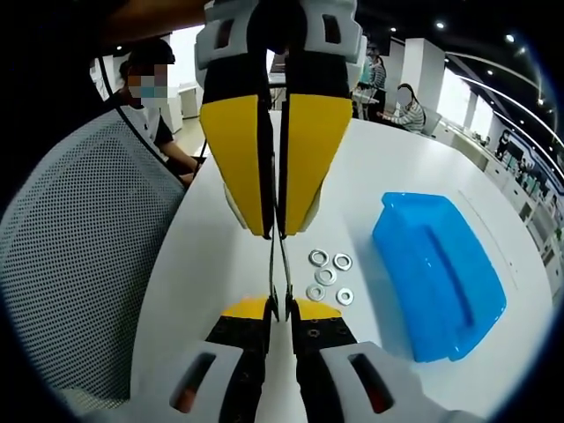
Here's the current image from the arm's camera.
Prompt: Tell me the distance between the camera and the point at (263, 293). Give it in inches. Roughly is fine. Just the number.
Response: 6

Prompt: Please tell me the depth of the point at (370, 204) as seen from the camera. Give it in inches. Roughly is fine. Just the number.
Response: 9

Prompt: How far from the camera would you say the point at (216, 255) is? Give it in inches. Roughly is fine. Just the number.
Response: 7

